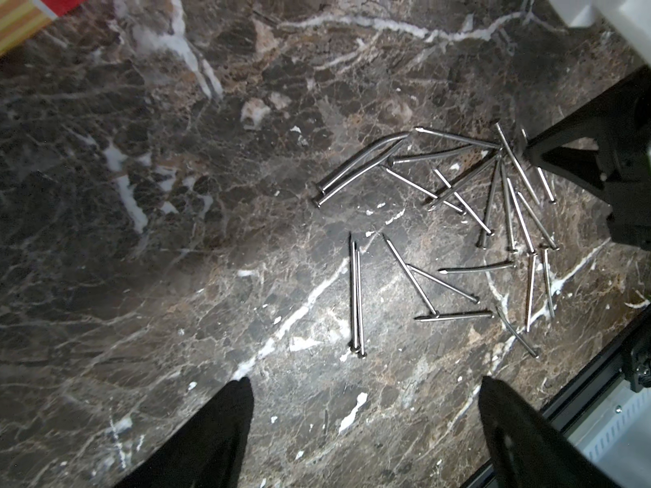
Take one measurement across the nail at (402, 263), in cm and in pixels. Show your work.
Physical size ≈ 7.3 cm
Opposite edges: (383, 233), (436, 315)
Apparent size = √((436 - 383)² + (315 - 233)²) = 98 px
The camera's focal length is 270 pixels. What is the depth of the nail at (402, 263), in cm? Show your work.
Distance from the camera = focal length × physical size / apparent size = 270 × 7.3 / 98 = 20.1 cm
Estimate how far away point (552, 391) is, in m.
0.29
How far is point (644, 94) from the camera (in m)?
0.14
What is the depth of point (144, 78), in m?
0.13
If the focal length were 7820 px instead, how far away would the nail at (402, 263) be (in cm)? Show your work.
Distance from the camera = focal length × physical size / apparent size = 7820 × 7.3 / 98 = 582.5 cm
